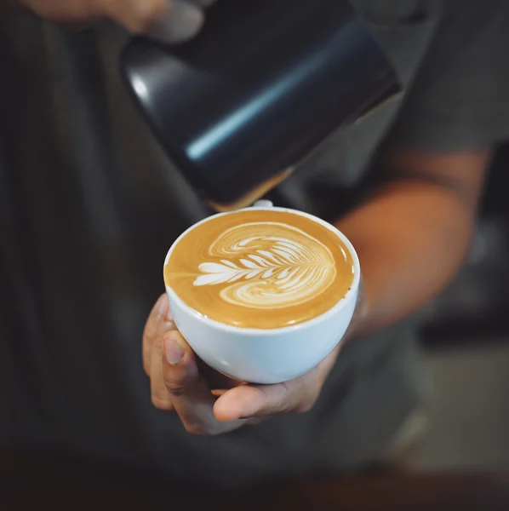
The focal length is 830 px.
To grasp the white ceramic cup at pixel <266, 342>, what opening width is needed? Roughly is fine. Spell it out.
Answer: Three inches.
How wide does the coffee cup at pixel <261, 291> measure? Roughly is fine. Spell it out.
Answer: Four inches.
